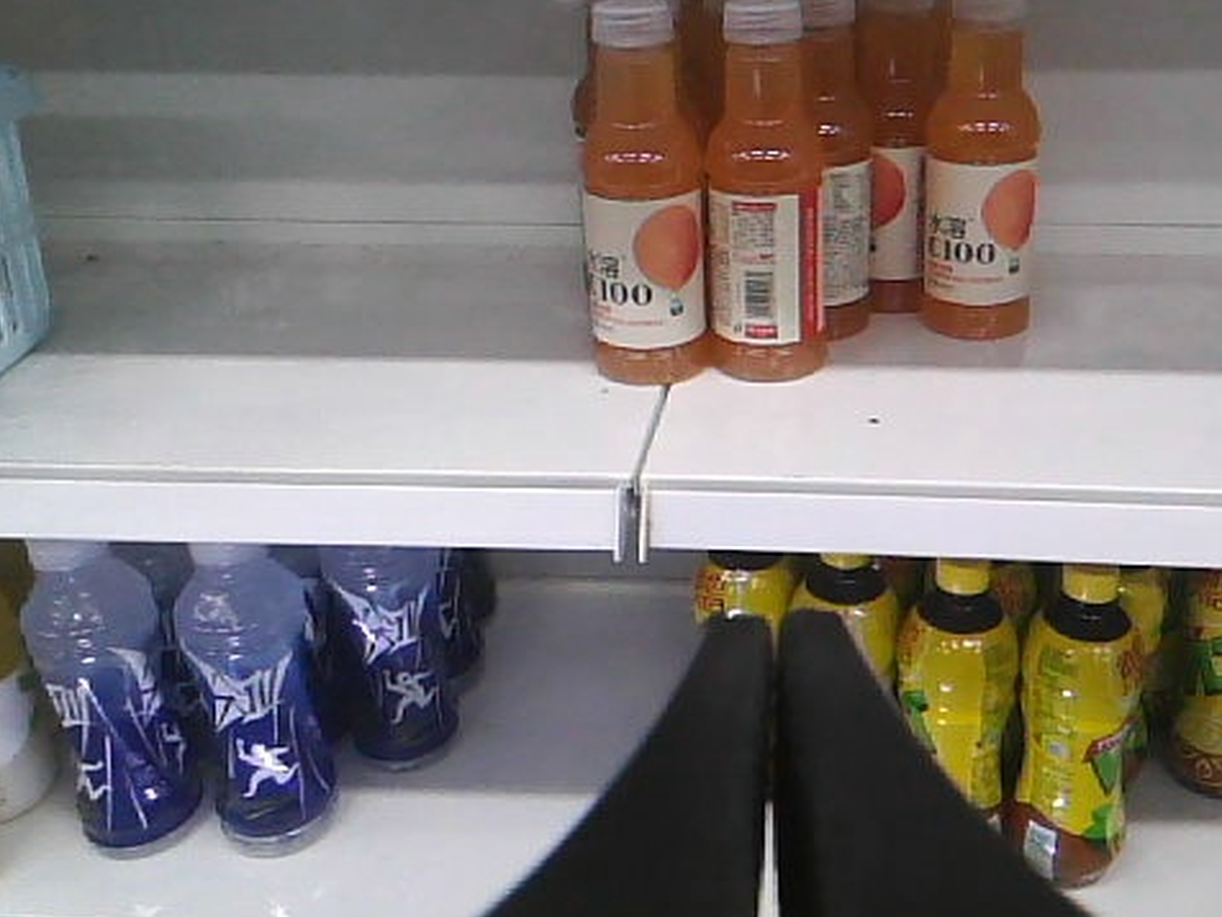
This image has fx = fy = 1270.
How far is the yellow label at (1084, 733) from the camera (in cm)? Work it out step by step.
Real span ≈ 5.2 cm
Endpoints: (1028, 728), (1125, 738)
Span in the image = √((1125 − 1028)² + (738 − 728)²) = 98 px
Depth = focal length × real span / span in the image = 1270 × 5.2 / 98 = 67.4 cm
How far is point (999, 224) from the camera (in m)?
0.708
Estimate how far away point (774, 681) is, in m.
0.101
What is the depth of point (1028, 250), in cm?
72.8
